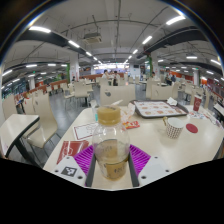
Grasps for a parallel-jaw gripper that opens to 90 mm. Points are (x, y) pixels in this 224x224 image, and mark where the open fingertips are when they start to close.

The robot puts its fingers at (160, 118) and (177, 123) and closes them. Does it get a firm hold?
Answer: No

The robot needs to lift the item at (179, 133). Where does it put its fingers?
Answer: [[165, 126], [182, 132]]

